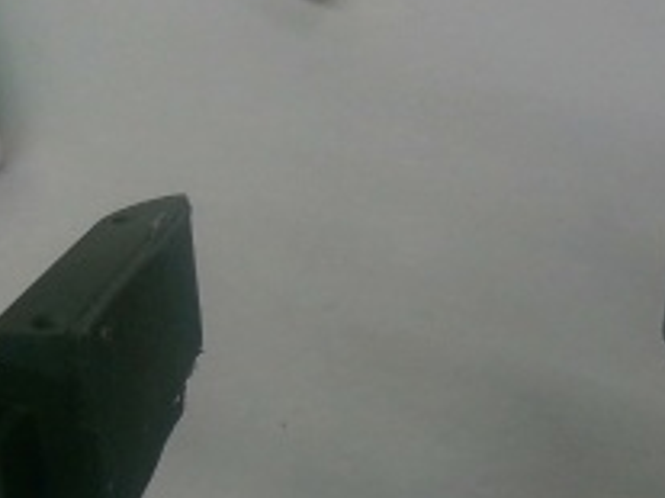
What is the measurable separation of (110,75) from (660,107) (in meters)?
0.13

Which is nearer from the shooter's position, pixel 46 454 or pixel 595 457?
pixel 46 454

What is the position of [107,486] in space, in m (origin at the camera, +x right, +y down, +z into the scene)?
(-0.022, 0.024, 0.072)

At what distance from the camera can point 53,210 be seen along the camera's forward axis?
15.9 centimetres

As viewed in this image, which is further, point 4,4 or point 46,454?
point 4,4

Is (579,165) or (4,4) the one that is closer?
(579,165)

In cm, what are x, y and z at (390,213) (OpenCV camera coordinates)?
(1.3, -0.8, 15.1)

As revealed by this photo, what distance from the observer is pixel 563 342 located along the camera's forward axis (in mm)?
133

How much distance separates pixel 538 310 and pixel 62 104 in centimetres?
12.3

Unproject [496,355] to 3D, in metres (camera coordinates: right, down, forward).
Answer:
(0.032, 0.020, 0.133)

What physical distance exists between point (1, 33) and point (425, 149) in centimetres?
11.7

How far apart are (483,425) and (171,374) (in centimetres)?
6.3

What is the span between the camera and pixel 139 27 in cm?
18.5

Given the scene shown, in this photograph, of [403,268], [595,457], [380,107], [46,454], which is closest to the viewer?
[46,454]

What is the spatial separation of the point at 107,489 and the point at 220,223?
3.42 inches

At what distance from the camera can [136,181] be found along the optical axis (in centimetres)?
16.1

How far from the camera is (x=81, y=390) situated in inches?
2.70

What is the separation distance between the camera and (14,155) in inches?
6.63

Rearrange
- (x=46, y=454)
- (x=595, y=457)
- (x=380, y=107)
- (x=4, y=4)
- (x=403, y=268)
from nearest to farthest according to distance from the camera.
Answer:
(x=46, y=454) → (x=595, y=457) → (x=403, y=268) → (x=380, y=107) → (x=4, y=4)

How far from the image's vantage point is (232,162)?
0.16 metres

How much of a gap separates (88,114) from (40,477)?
0.12m

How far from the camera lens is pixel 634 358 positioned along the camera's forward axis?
0.425ft

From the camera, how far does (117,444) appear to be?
0.07m
